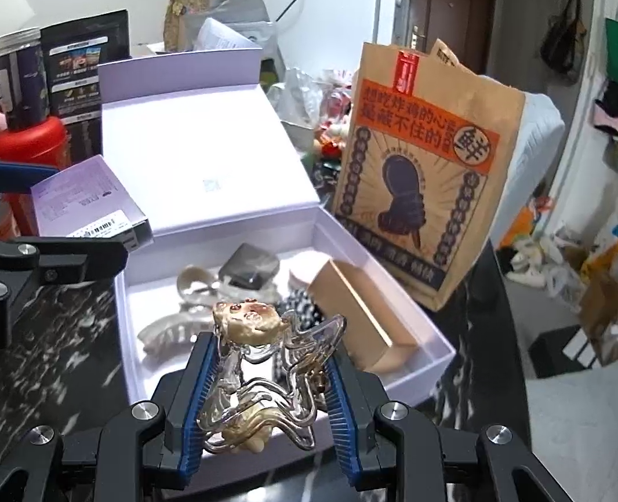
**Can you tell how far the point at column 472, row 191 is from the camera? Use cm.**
28.3 cm

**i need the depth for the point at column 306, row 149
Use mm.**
473 mm

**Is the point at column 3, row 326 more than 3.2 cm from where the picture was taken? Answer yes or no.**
yes

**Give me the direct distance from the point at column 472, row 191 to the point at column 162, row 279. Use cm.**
31.0 cm

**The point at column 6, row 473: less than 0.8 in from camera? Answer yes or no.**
no

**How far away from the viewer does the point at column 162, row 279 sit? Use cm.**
34.6 cm

